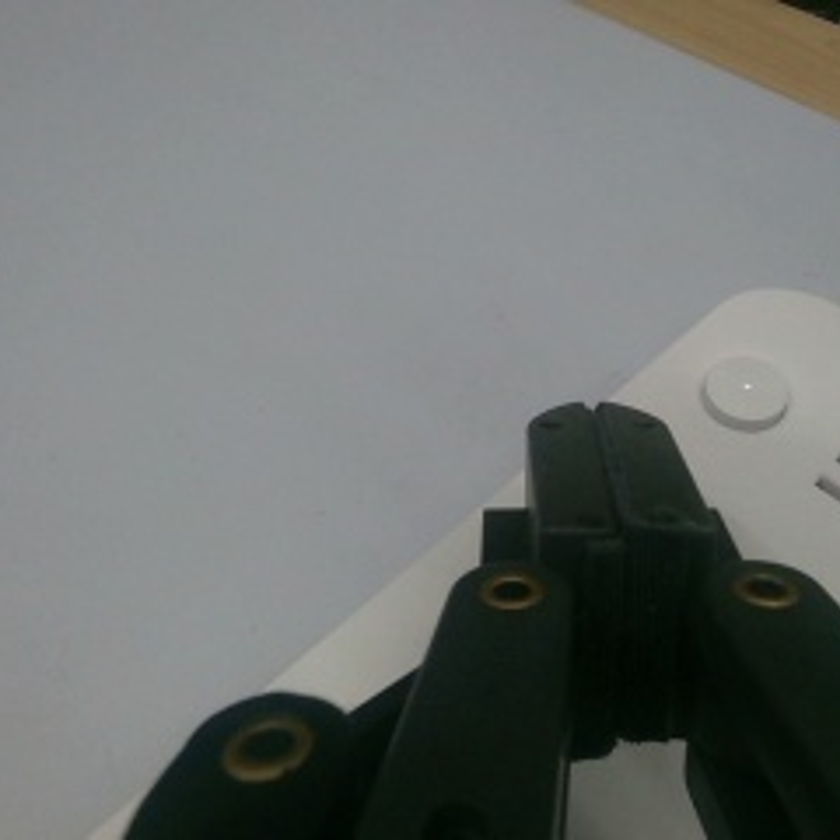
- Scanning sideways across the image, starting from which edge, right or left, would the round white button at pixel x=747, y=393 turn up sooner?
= right
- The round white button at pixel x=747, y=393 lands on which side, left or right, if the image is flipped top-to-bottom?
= right
